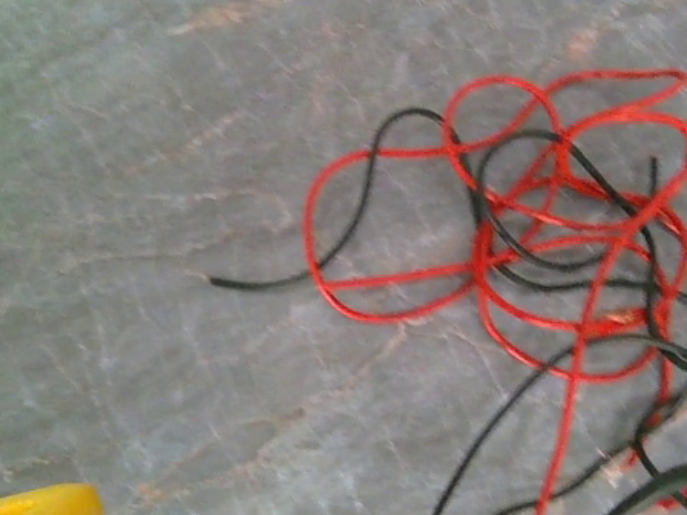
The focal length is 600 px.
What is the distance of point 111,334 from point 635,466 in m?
0.224

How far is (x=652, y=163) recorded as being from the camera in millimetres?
261

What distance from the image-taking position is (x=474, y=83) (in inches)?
10.68

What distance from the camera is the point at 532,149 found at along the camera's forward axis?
0.264 meters

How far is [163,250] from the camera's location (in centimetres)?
26.2

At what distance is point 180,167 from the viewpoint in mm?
269

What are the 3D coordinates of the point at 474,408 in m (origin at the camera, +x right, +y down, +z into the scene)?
(0.054, 0.063, 0.244)

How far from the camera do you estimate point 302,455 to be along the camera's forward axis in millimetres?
243

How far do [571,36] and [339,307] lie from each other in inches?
6.44

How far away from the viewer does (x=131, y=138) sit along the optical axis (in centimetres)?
27.2

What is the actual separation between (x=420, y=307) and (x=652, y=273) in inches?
3.93

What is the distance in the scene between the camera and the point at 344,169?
0.266 metres

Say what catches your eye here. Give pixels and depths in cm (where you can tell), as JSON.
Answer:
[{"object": "tangled cables", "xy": [577, 279]}, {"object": "table", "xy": [131, 150], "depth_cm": 27.1}]

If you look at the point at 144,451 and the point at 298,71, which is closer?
the point at 144,451

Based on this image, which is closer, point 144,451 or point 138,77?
point 144,451

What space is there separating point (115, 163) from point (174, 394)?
0.103 metres

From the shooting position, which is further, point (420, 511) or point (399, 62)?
point (399, 62)

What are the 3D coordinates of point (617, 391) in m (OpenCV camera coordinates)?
(0.115, 0.056, 0.243)
